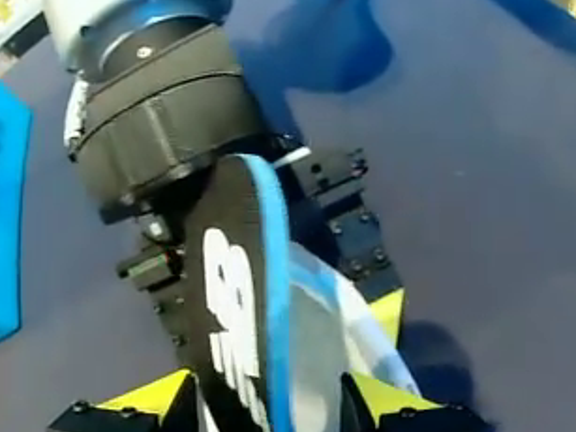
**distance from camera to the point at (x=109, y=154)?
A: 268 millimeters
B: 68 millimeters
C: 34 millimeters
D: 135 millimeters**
D

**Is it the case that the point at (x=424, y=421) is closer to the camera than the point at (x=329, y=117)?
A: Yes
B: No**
A

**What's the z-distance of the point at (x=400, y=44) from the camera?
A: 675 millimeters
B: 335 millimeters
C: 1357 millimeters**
B

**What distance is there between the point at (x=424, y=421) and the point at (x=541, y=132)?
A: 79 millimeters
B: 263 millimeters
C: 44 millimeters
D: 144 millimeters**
B

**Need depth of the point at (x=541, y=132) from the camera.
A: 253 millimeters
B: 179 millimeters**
A

